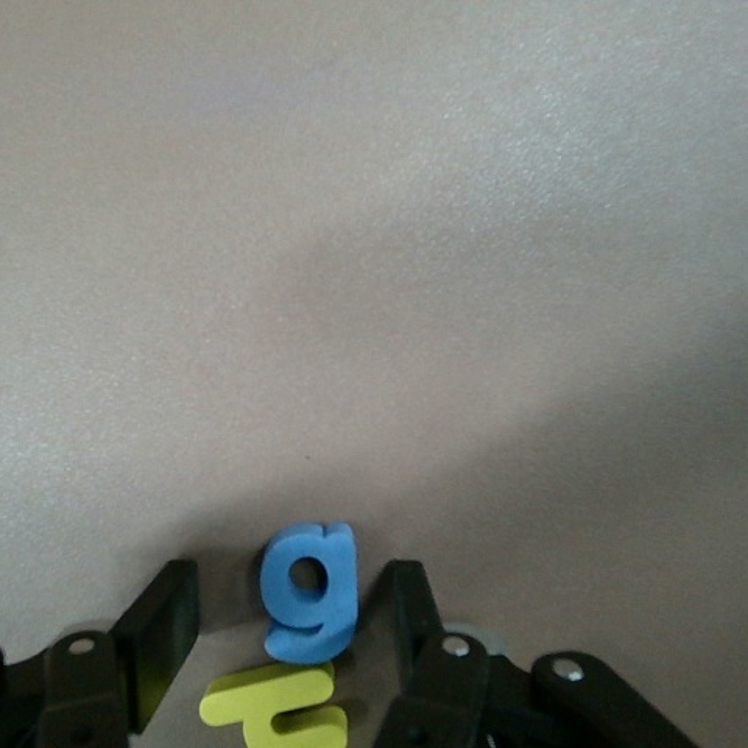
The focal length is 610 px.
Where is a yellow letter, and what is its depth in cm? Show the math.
Position in the image: (279, 702)
Edges: (200, 705), (335, 705)
Size in pixels = 335 - 200 = 135 px
Physical size ≈ 3.4 cm
Distance from the camera = focal length * physical size / size in pixels = 610 * 3.4 / 135 = 15.4 cm
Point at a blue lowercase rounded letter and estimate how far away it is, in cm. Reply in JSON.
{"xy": [310, 591], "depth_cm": 15.1}
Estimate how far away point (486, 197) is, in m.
0.148
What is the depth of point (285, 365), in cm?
15.0
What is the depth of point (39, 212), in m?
0.147
